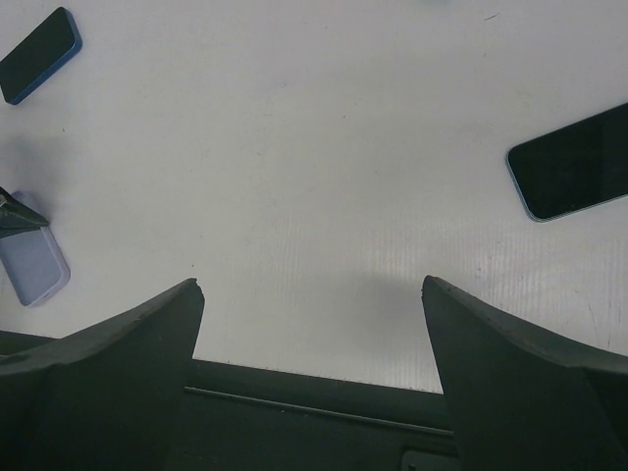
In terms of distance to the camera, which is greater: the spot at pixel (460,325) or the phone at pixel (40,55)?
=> That would be the phone at pixel (40,55).
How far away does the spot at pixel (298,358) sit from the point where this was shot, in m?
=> Approximately 0.38 m.
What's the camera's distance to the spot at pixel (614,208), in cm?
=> Depth: 31 cm.
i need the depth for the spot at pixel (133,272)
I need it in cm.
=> 45 cm or so.
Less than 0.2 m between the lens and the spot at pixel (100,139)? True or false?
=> false
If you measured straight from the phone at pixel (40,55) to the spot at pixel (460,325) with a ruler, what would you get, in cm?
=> ~67 cm
